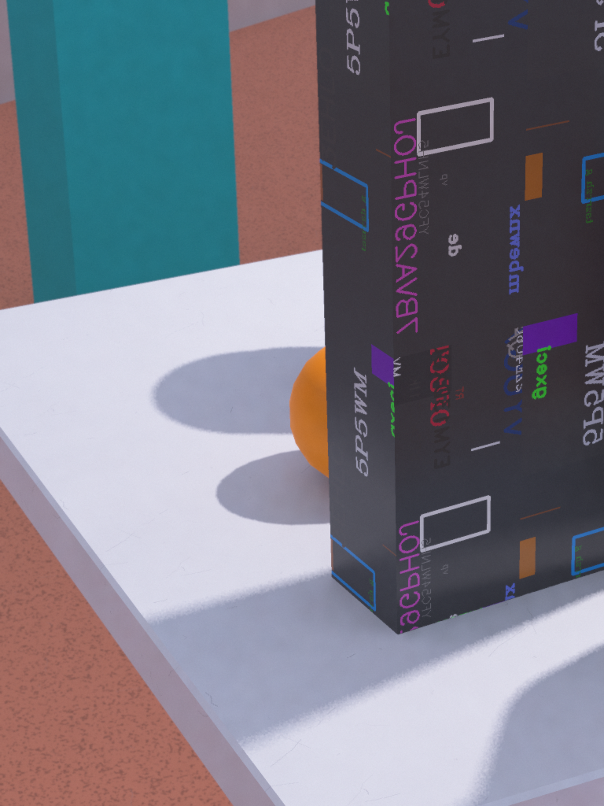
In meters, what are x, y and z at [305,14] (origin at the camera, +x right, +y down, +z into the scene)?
(0.009, -1.004, 5.386)

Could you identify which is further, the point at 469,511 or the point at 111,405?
the point at 111,405

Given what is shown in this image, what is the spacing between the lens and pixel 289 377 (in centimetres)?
101.6

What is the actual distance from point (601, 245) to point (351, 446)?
120mm

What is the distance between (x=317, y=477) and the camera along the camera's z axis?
0.918m

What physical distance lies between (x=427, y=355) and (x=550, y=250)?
60 millimetres

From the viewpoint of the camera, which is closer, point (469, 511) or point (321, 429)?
point (469, 511)

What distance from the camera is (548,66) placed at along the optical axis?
732mm

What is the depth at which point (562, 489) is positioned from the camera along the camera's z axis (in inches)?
31.80

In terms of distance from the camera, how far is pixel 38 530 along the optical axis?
936 millimetres

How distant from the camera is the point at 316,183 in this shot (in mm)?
4160

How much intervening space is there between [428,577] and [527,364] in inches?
3.51

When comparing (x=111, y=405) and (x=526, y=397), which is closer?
(x=526, y=397)

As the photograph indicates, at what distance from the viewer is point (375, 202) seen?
2.399 ft

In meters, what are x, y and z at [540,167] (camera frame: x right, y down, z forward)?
(0.086, -0.084, 0.746)

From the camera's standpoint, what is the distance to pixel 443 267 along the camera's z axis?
742 millimetres

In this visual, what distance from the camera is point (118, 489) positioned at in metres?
0.912

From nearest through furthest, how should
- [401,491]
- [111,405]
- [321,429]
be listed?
1. [401,491]
2. [321,429]
3. [111,405]

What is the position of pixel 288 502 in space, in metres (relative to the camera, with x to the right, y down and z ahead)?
(-0.006, 0.043, 0.897)

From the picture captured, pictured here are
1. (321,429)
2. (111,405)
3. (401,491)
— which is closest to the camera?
(401,491)

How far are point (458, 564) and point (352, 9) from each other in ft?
0.712

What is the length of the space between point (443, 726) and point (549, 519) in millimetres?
110

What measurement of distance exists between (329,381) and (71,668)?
179.5 cm
